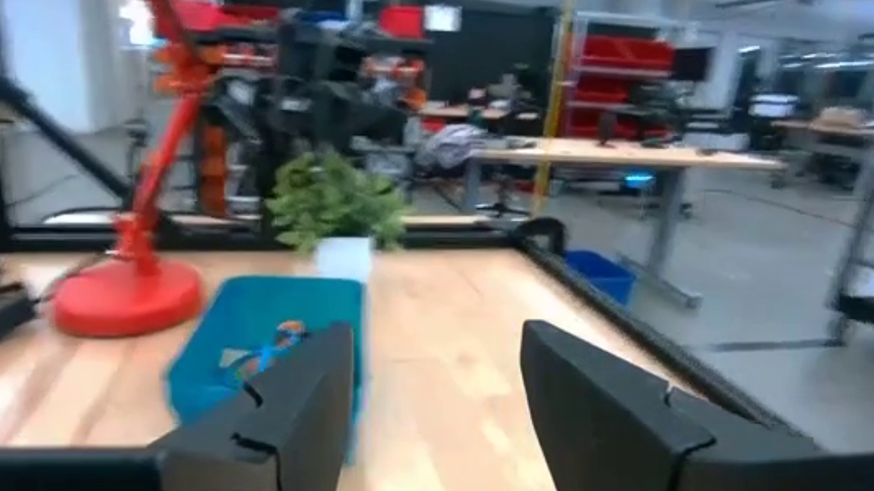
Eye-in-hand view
[request] Relative to the TCP, is the teal-blue bin at (x=259, y=301) off to the right? True or false?
[reply] false
[request] What is the remaining forward travel for the fingers to reach the teal-blue bin at (x=259, y=301)? Answer in a sentence.
[reply] Along the gripper's pointing direction, the teal-blue bin at (x=259, y=301) lies ahead of the fingertips by 34.9 cm.
